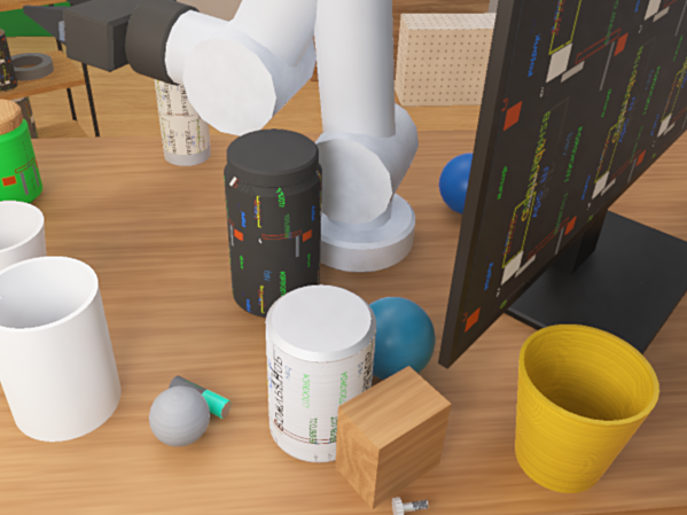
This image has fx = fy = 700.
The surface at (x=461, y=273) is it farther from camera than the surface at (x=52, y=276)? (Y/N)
N
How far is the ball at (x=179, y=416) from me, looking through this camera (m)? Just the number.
0.49
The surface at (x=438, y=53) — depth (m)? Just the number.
2.44
